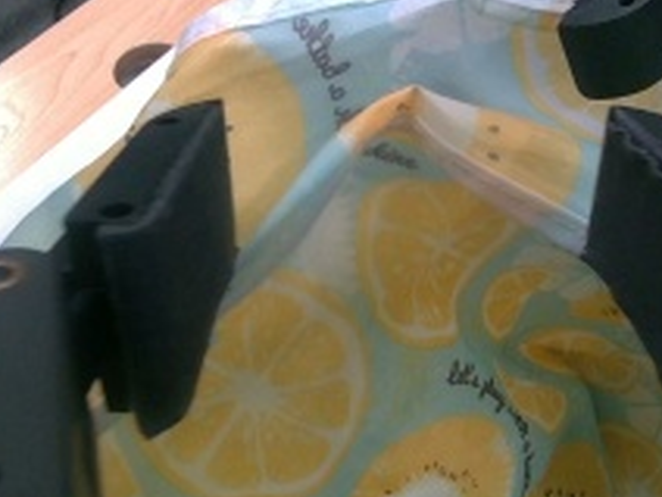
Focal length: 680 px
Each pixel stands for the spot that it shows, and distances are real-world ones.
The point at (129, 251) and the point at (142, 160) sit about 2.0 cm from each other.
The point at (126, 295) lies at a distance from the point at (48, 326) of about 1.3 cm.
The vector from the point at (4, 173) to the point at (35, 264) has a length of 36.6 cm.
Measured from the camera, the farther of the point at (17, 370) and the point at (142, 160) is the point at (142, 160).
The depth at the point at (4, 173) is 40.9 cm.
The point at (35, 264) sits 8.2 cm from the camera.
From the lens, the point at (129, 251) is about 8.0 cm away.
